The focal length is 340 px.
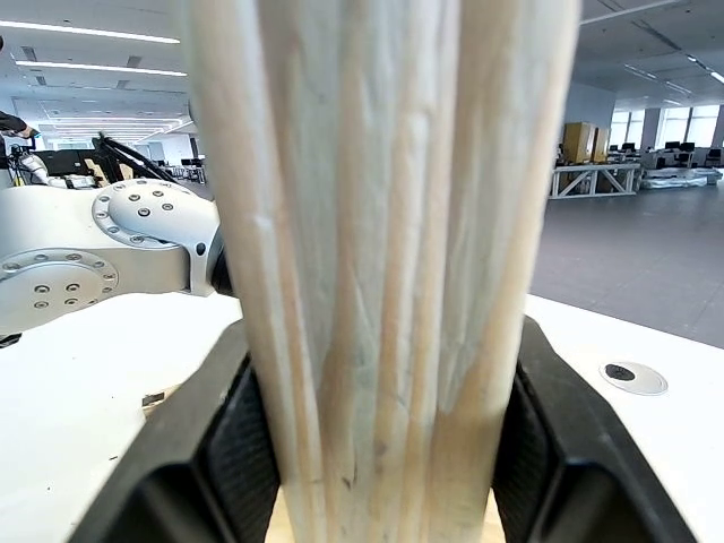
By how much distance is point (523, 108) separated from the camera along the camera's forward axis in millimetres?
49

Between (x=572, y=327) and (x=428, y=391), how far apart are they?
0.465 metres

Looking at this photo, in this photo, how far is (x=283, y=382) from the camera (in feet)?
0.201

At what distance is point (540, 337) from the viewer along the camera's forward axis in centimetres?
6.9

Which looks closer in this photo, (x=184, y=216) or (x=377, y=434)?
(x=377, y=434)

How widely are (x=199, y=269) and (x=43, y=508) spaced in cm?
22.1

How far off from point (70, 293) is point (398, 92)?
8.71 inches

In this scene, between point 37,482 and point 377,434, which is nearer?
point 377,434

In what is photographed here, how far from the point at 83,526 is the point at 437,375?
0.055 meters

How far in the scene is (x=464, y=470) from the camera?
0.066 metres

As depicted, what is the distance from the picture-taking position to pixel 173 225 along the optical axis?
204 mm

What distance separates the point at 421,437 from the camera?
0.064 metres

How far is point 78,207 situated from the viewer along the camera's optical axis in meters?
0.192

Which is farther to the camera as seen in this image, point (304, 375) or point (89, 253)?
point (89, 253)

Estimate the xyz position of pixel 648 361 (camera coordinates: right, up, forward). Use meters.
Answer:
(0.295, -0.081, 0.374)

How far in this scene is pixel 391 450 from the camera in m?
0.065

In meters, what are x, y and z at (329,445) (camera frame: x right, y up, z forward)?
(-0.009, -0.030, 0.066)
